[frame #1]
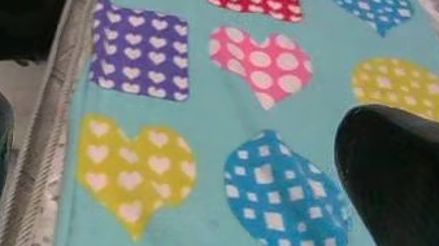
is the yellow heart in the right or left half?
left
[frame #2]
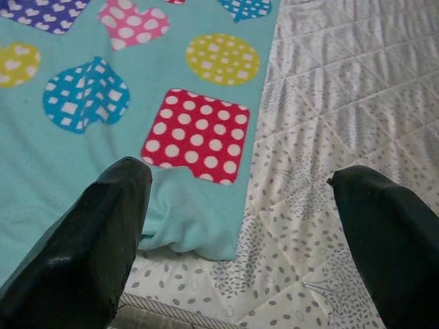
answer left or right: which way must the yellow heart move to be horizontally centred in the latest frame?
right
